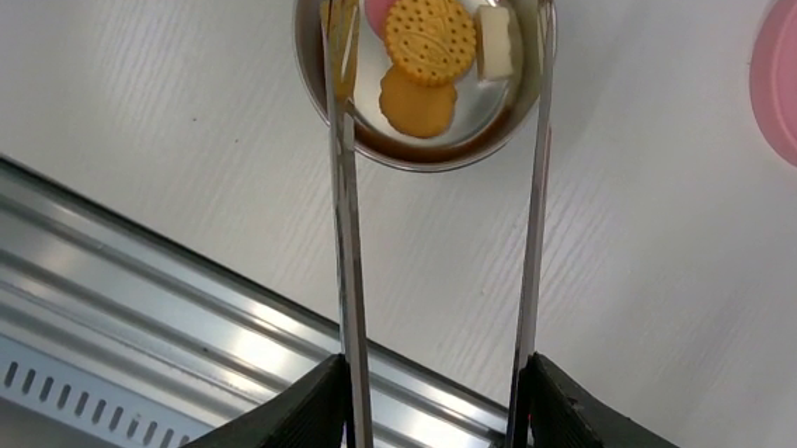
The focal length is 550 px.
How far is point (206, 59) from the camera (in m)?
0.299
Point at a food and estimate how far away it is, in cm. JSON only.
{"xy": [431, 37], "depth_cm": 27.6}
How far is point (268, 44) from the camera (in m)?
0.298
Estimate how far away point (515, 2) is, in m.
0.280
